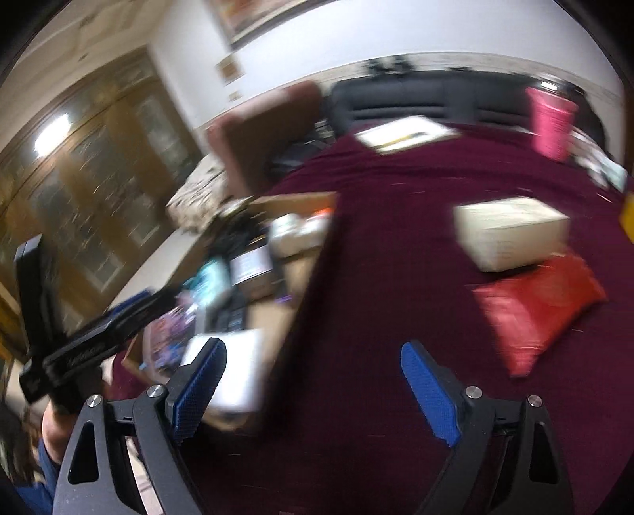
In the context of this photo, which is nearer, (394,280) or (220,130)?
(394,280)

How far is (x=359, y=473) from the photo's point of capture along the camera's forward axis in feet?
0.418

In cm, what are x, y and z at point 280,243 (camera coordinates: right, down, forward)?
(-3.8, -3.5, 28.4)

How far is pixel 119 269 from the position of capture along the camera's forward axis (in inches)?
88.46

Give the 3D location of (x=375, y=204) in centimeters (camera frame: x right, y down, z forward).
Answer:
(8.9, -9.8, 33.1)

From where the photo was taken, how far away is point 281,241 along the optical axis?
283 mm

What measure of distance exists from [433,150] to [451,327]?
37.5cm

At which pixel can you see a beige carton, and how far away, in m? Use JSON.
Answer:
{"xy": [510, 234], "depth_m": 0.146}

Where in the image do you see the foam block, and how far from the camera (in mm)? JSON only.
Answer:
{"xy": [234, 372], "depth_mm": 171}

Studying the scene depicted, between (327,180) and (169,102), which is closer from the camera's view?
(327,180)

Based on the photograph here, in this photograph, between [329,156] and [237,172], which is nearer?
[329,156]

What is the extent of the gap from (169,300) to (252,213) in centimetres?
24.7

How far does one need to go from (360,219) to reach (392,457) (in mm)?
278

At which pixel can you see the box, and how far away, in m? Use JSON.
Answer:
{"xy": [293, 273], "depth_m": 0.284}

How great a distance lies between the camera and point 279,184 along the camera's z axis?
0.473 m

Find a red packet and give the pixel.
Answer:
[538, 309]

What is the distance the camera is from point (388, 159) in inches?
16.35

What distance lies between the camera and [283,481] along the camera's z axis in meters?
0.136

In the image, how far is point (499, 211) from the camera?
0.582 ft

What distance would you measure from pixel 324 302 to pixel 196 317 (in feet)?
0.449

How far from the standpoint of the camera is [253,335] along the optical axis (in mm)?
194
